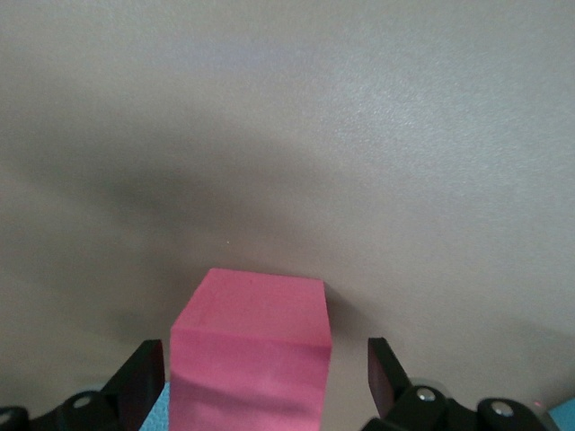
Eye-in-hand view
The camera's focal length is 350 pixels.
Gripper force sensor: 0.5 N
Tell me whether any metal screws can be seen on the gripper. Yes, there are metal screws on the gripper.
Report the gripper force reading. The gripper force reading is 0.5 N.
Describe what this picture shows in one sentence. A pink block sits between the black fingers of a gripper, against a plain greyish-beige surface with soft shadows.
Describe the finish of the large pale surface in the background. Plain with a soft sheen
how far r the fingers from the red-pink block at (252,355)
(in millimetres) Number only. 45
